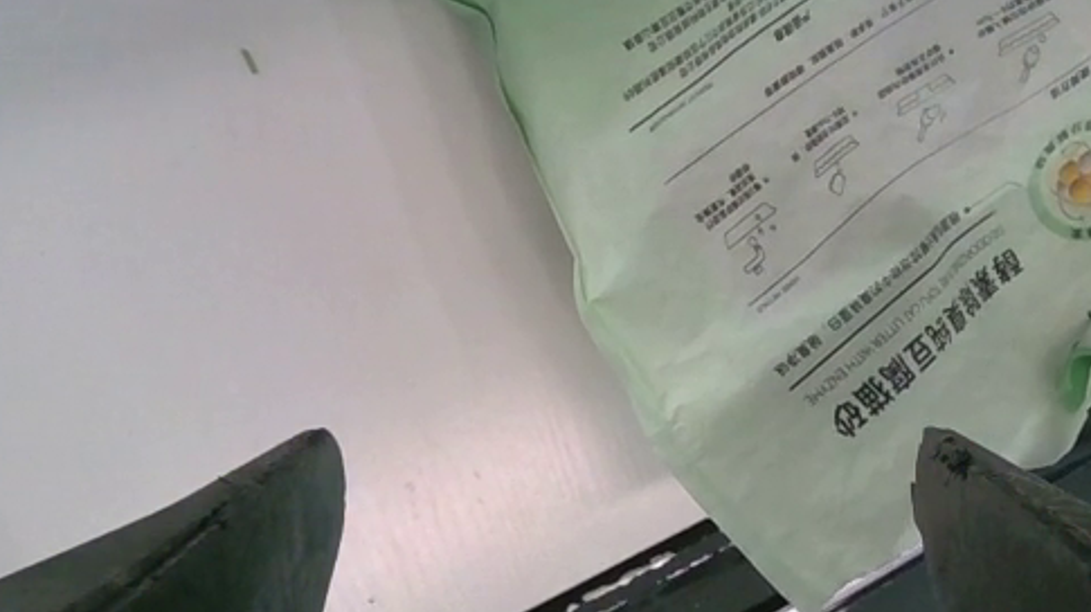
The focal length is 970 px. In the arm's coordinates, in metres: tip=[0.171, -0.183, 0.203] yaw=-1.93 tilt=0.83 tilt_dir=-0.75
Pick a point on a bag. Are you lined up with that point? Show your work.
Bag: at (853, 97)
Spot straight below the gripper: (409, 316)
Gap right in the picture ≈ 0.147 m
Gap up in the picture ≈ 0.073 m
Picture right, in the arm's axes = (cos(yaw), sin(yaw)) = (cos(-1.93), sin(-1.93)) = (-0.352, -0.936)
Picture up, in the arm's axes = (-sin(yaw), cos(yaw)) = (0.936, -0.352)
Move = gap right × picture right + gap up × picture up = 0.147 × (-0.352, -0.936) + 0.073 × (0.936, -0.352) = (0.017, -0.163) m
Target = tip + move = (0.171, -0.183) + (0.017, -0.163) = (0.188, -0.346) m
Length of the move = √(0.017² + (-0.163)²) = 0.164 m
Lined up (within 0.02 m)? 0.164 ≥ 0.02, so no
